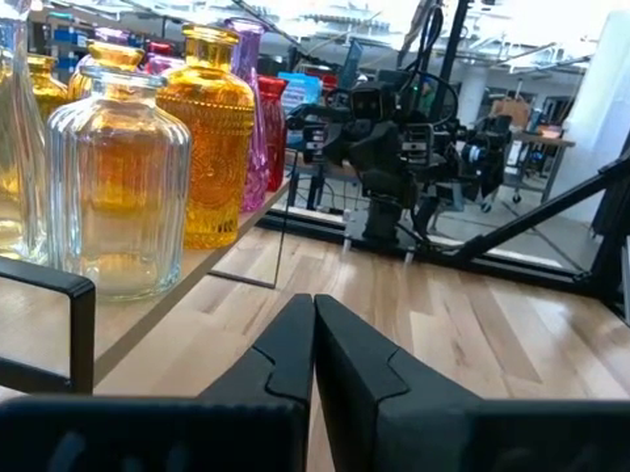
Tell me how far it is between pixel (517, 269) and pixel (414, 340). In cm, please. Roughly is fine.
As the crow flies, pixel (517, 269) to pixel (414, 340) is 35 cm.
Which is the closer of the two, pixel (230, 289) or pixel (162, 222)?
Comparing how far pixel (230, 289) and pixel (162, 222) are from the camera, the nearer is pixel (162, 222).
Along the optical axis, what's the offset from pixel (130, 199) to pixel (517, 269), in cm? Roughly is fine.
The front-to-back separation from pixel (130, 199) back to pixel (517, 269) is 58 cm.
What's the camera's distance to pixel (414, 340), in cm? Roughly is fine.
The camera is separated from pixel (414, 340) by 49 cm.
